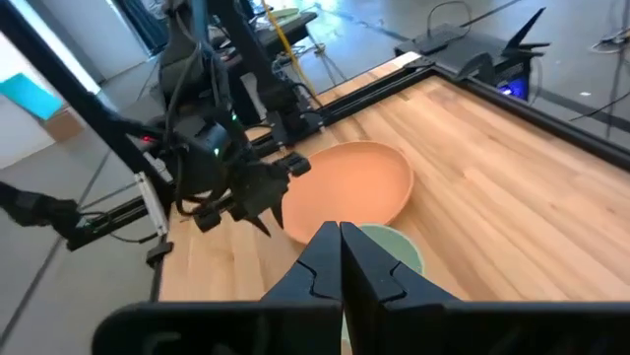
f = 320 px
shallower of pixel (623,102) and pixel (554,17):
pixel (623,102)
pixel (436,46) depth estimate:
1.28 metres
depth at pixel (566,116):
1.77 metres
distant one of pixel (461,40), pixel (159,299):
pixel (461,40)
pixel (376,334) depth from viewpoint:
0.07 metres
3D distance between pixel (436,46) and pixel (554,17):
2.21 metres
